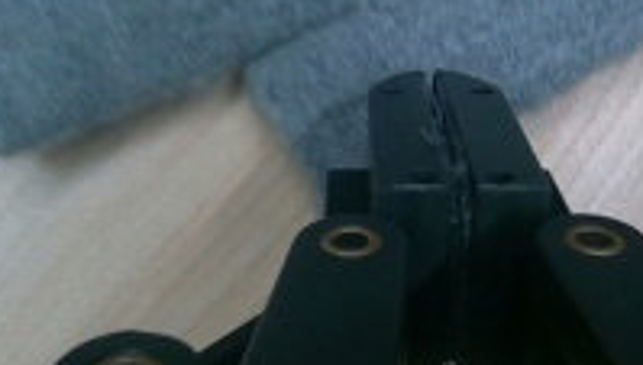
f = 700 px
Seen from the camera, point (466, 302) lies at a depth of 8.0 centimeters.
Point (609, 250) appears at a camera distance of 7.1 centimeters.
From where the picture was taken, point (105, 163) is about 10.9 centimeters away.
Relative to the camera, point (269, 104) sits at a depth of 10.8 centimeters.
The direct distance between point (105, 163) and point (363, 311) works out to 5.9 centimeters.
The distance from point (466, 302) to point (434, 159) is 1.7 centimeters.
Looking through the camera, point (434, 159) is about 8.1 centimeters away.
